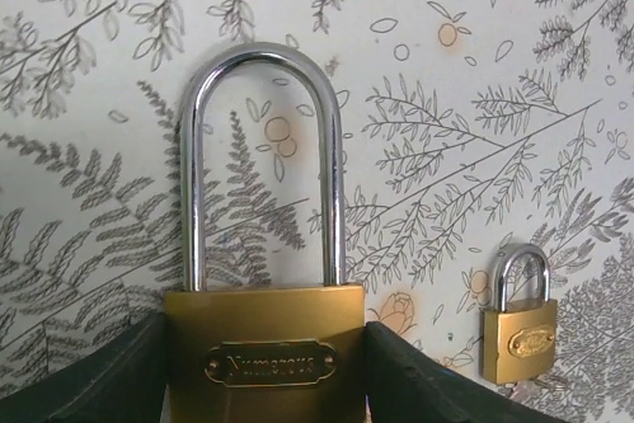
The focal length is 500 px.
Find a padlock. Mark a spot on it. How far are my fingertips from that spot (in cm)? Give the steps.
Where the fingertips would meet: at (265, 331), depth ≈ 14.9 cm
Padlock: at (264, 366), depth ≈ 13.8 cm
Forward = object depth − fingertip depth = 13.8 − 14.9 = -1.1 cm
Right of the fingertips ≈ 0.0 cm
Down from the fingertips ≈ 0.8 cm
Distance = √(forward² + right² + down²) = √((-1.1)² + 0.0² + 0.8²) = 1.4 cm
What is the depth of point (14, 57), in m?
0.125
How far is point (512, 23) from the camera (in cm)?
19.3
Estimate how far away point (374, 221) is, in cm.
17.9
